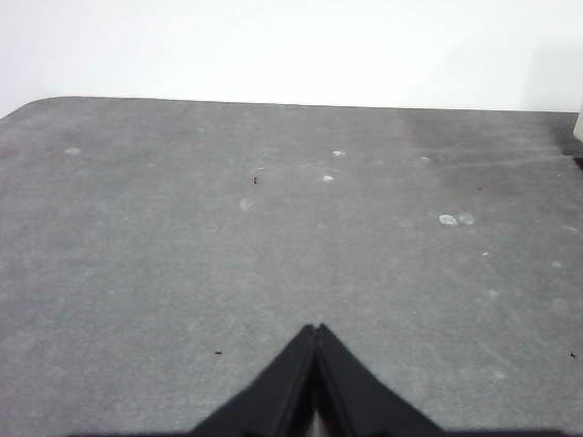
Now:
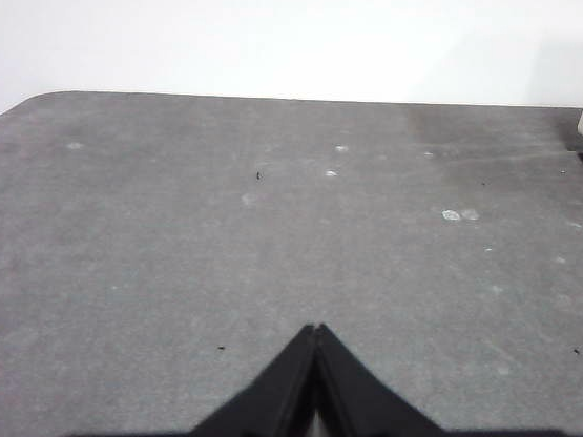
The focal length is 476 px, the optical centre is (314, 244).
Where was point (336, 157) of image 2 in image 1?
[334, 161]
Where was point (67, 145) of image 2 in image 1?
[65, 150]
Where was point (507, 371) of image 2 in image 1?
[504, 375]
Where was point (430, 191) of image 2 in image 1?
[427, 196]
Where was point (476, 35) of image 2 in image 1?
[472, 40]
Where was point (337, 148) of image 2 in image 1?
[335, 153]
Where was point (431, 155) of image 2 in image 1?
[428, 160]
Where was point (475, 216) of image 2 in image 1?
[471, 221]
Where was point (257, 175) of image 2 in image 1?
[255, 180]
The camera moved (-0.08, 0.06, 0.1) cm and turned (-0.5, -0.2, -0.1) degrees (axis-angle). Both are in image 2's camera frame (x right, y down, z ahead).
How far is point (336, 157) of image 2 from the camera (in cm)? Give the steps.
Same point in image 1: (334, 161)
Lens distortion: small
With the camera's turn undone = (334, 161) rotated by (0.5, 0.2, 0.1) degrees = (336, 157)
Shift in x = 336 - 336 = 0 px, too small to triangulate
Depth by eye ~ 53.2 cm
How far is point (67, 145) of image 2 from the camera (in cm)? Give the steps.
Same point in image 1: (65, 150)
Lens distortion: small
With the camera's turn undone = (65, 150) rotated by (0.5, 0.2, 0.1) degrees = (67, 145)
Shift in x = 67 - 67 = 0 px, too small to triangulate
Depth by eye ~ 52.4 cm
